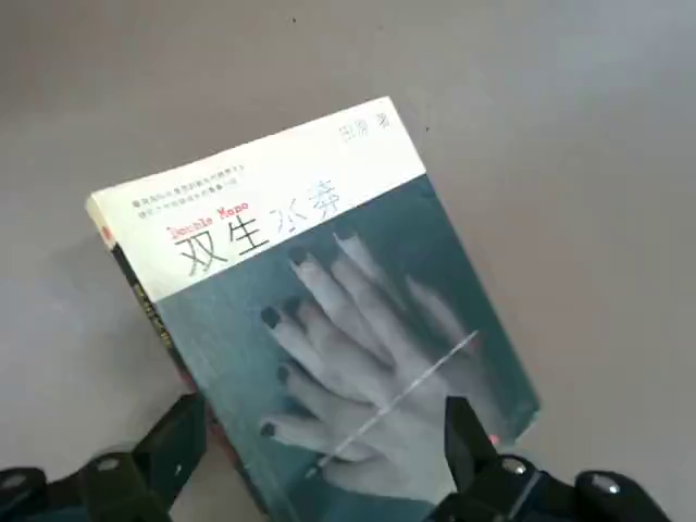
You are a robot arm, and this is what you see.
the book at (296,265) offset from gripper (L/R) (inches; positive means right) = -0.7
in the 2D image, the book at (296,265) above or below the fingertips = above
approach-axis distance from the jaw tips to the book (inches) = 2.0
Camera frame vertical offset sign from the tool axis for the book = up
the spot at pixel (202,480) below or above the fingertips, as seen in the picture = below
